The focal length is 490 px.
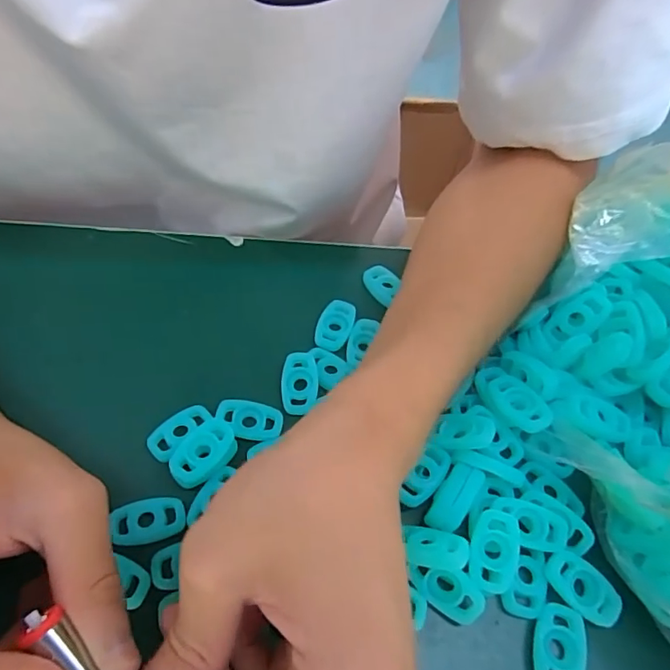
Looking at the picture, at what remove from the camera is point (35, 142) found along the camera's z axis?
0.900 ft

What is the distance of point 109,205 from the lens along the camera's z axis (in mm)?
329

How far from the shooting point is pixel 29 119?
0.861 ft

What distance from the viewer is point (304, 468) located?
15.1 cm

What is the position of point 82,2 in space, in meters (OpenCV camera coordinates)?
(-0.098, -0.128, 0.195)

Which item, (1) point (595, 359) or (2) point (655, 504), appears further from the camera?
(1) point (595, 359)

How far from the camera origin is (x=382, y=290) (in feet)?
0.951

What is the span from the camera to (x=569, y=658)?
0.608 ft

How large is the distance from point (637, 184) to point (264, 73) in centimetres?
17.5

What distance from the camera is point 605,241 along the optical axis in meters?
0.251

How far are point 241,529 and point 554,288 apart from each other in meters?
0.198

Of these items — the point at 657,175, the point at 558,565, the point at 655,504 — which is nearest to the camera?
the point at 655,504

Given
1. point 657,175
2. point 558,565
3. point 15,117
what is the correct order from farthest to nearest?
point 15,117, point 657,175, point 558,565

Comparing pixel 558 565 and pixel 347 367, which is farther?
pixel 347 367

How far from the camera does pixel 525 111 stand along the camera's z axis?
24.7 cm

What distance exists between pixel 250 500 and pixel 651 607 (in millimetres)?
168

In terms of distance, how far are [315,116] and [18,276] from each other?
19.9 centimetres

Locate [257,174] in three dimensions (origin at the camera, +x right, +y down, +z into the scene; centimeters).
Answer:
(-4.2, -8.4, 26.7)

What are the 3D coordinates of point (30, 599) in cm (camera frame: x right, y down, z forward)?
(-11.6, 10.1, 16.8)

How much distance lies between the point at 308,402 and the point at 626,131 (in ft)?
0.631

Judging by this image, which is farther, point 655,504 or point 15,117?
point 15,117

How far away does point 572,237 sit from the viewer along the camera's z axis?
25.6 cm

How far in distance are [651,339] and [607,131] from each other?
0.099 metres
